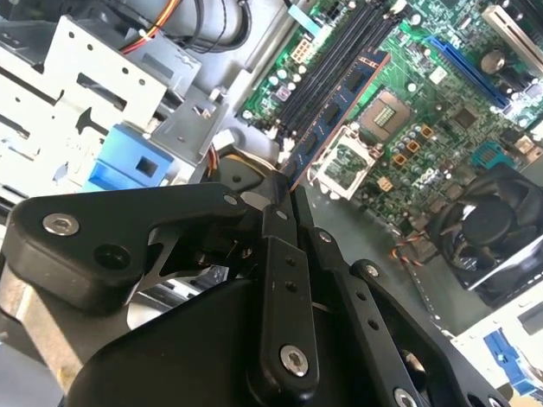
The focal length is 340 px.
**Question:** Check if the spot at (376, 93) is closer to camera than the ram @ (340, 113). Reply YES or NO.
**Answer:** NO.

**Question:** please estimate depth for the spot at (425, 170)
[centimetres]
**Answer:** Around 37.2 cm.

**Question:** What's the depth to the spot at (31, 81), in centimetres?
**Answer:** Around 19.0 cm.

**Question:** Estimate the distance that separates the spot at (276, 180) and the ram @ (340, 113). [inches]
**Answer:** Around 1.5 in.

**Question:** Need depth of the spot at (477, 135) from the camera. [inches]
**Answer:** Around 13.8 in.

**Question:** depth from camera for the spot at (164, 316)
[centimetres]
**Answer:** Around 6.8 cm.

